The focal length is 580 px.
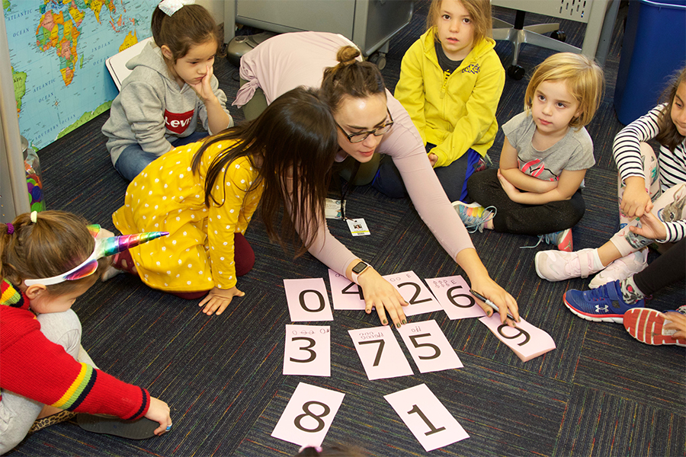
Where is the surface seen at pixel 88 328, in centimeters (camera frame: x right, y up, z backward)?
(-75, -30, -173)

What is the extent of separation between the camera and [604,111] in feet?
10.4

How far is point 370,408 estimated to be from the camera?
1.57 metres

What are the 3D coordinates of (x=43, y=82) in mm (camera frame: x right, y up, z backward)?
(-1249, 609, -2436)

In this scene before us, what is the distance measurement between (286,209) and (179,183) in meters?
0.33

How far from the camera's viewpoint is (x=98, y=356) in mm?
1647

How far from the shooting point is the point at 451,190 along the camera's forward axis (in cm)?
237

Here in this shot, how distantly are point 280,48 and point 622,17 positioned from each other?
130 inches

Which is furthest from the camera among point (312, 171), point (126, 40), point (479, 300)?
point (126, 40)

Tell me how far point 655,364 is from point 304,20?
2.54 m

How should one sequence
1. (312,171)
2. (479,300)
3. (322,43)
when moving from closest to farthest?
(312,171)
(479,300)
(322,43)

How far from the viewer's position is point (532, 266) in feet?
7.02

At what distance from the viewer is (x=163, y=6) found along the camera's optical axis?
81.0 inches

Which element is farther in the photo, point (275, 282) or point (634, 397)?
point (275, 282)

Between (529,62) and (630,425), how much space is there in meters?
2.66

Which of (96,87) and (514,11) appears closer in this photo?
(96,87)

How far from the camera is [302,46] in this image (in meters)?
2.30

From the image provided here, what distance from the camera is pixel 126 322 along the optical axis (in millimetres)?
1770

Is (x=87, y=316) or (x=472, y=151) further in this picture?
(x=472, y=151)

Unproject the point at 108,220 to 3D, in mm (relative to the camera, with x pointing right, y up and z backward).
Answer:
(-867, 30, -2158)

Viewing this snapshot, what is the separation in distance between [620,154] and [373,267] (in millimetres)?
949

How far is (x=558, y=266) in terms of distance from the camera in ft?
6.68

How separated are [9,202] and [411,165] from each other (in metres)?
1.24
